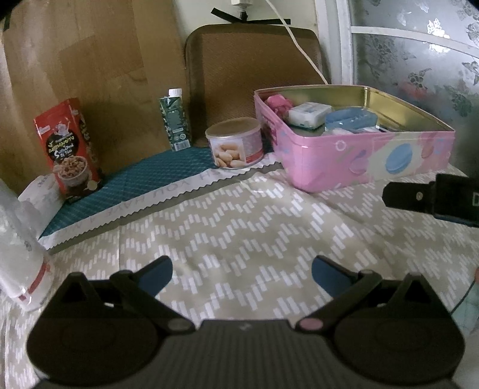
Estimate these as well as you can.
Project the centers of the blue pack at <350, 118> and the red snack pouch onto the image's horizontal axis. Which end of the resulting interval, left or right, comes from the red snack pouch?
Answer: Left.
If a pointer moved straight across the picture from right to left, would it pass the red snack pouch before the white pack at <308, 114>?
Answer: No.
